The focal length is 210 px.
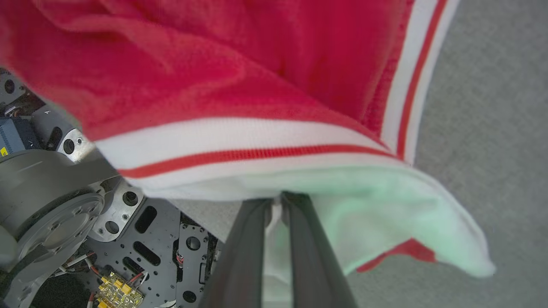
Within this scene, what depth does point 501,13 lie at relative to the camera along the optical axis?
0.253 ft
